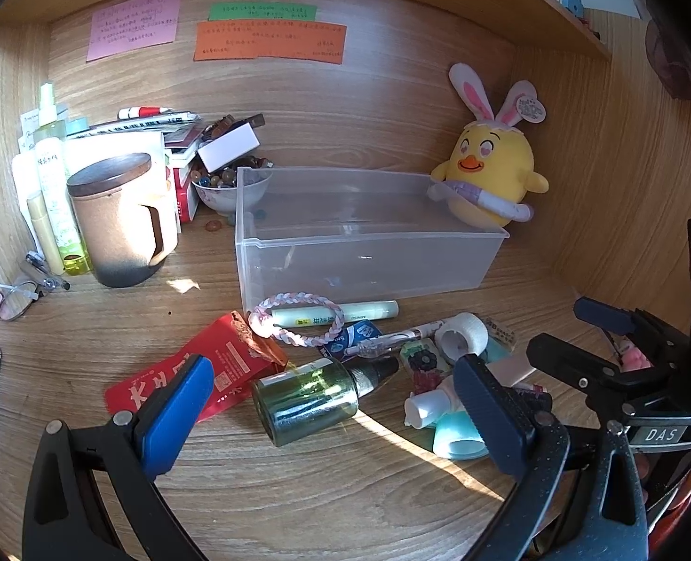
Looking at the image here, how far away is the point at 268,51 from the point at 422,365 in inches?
16.25

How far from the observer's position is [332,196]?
346mm

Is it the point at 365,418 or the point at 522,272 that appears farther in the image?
the point at 522,272

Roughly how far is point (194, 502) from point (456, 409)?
165 mm

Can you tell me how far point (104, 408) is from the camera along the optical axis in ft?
0.44

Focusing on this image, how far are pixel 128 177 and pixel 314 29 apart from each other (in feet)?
1.03

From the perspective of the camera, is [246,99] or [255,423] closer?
[255,423]

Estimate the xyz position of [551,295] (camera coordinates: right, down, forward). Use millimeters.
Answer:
(278, 21, 319)

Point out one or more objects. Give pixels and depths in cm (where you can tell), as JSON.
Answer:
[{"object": "yellow chick plush", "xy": [494, 177], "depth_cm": 35.3}, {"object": "braided hair tie", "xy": [296, 318]}, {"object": "green glass bottle", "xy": [310, 398]}, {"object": "yellow-green tube", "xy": [348, 311], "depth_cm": 23.5}, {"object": "red packet", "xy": [234, 362], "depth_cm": 16.7}, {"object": "clear plastic bin", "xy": [362, 243]}]

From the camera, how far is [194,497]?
0.370 feet

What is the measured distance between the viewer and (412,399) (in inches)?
6.36

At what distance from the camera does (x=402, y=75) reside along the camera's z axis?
360 millimetres

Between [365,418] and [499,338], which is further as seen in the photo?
[499,338]

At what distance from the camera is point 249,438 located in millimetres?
152

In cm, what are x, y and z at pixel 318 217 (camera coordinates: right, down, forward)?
(-3.3, -8.0, 35.8)

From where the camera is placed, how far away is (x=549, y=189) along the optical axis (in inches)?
14.37

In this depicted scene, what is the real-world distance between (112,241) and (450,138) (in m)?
0.52

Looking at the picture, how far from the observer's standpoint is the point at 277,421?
0.430 ft
